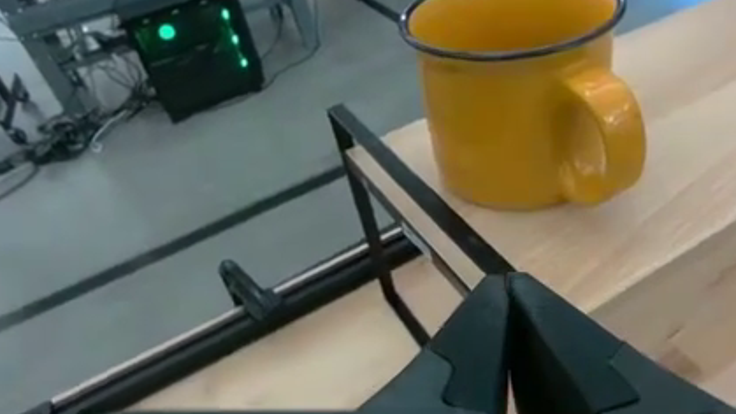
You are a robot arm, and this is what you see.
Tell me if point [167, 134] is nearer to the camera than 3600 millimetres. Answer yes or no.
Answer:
Yes
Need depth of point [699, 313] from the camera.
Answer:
391 millimetres
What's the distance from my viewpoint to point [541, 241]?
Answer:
279 millimetres
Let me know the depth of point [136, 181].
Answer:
2406 millimetres
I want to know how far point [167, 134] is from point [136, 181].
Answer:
341 millimetres
